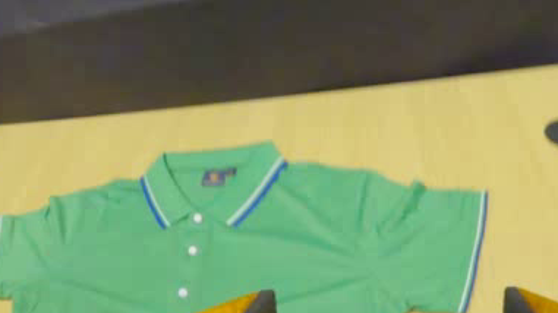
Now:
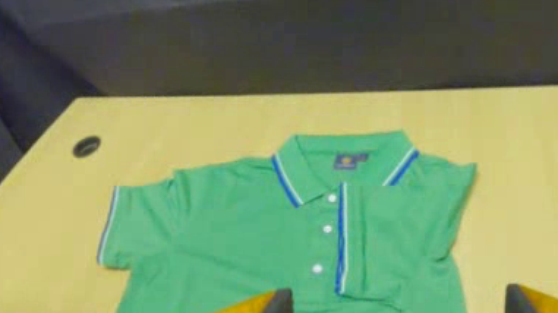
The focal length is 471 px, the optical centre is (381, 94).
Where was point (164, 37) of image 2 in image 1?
[36, 59]
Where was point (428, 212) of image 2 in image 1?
[299, 227]
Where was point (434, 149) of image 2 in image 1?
[306, 158]
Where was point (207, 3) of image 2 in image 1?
[70, 20]
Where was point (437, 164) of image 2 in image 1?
[310, 174]
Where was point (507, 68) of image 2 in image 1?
[382, 64]
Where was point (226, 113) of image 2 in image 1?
[101, 133]
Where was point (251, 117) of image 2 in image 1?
[124, 136]
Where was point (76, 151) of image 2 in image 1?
out of view
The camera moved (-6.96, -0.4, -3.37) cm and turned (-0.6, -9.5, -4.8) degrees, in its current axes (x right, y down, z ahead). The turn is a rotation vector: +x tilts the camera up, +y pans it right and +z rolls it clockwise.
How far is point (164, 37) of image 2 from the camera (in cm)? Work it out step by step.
In image 1: (36, 59)
Lens distortion: too large to triangulate
Depth: about 65.6 cm
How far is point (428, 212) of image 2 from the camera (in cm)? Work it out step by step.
In image 1: (299, 227)
Lens distortion: too large to triangulate
Depth: about 46.7 cm
